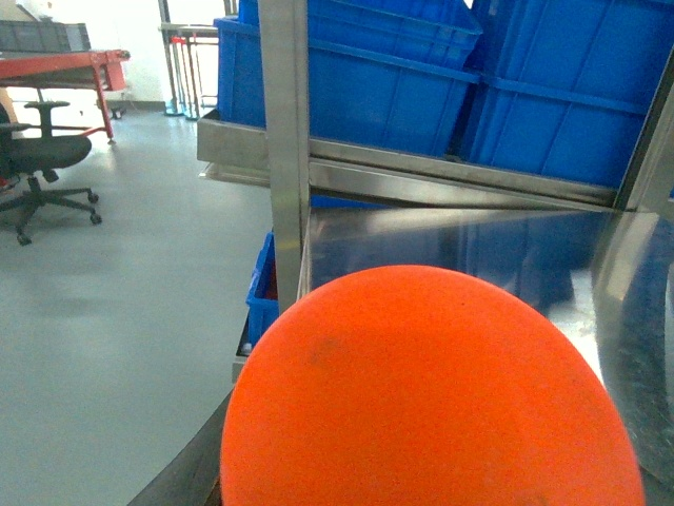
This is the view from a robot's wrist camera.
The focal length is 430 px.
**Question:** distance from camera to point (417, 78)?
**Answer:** 76.0 cm

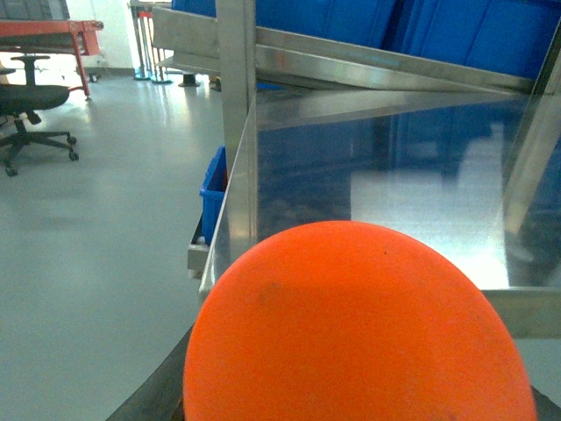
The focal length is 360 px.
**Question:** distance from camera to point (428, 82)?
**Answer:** 69.7 cm

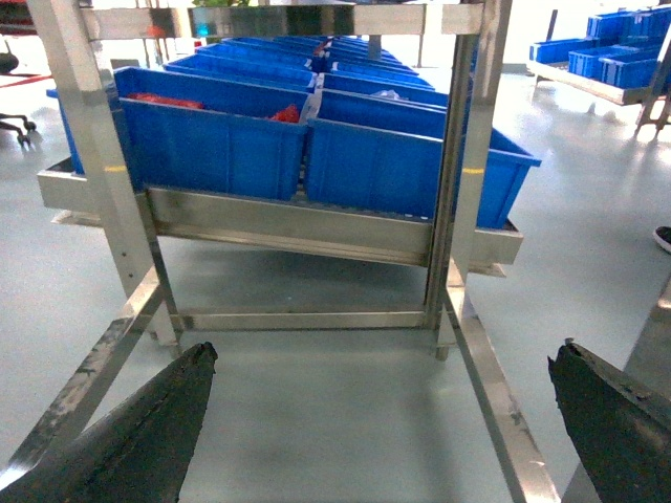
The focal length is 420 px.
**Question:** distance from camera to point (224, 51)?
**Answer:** 173.1 cm

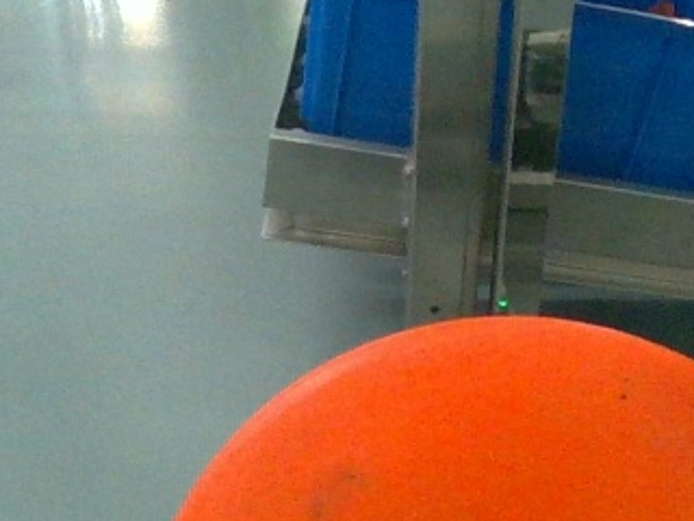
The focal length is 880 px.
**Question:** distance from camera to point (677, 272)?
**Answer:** 84.8 cm

